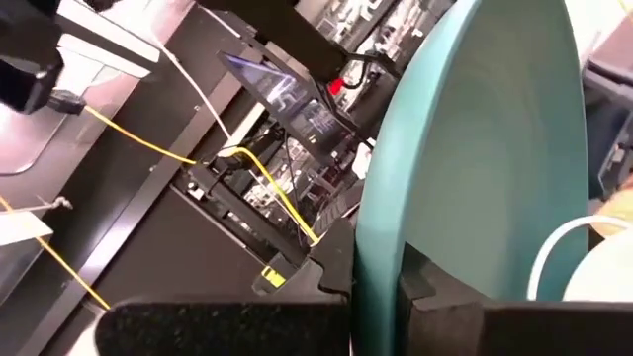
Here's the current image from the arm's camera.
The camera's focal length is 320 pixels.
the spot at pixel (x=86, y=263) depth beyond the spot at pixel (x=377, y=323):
269 centimetres
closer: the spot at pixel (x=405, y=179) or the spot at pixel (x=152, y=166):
The spot at pixel (x=405, y=179)
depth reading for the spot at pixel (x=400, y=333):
7 centimetres
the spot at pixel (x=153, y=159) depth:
282 centimetres
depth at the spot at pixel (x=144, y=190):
281 centimetres
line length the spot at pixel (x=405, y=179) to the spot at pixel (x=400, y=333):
3 centimetres
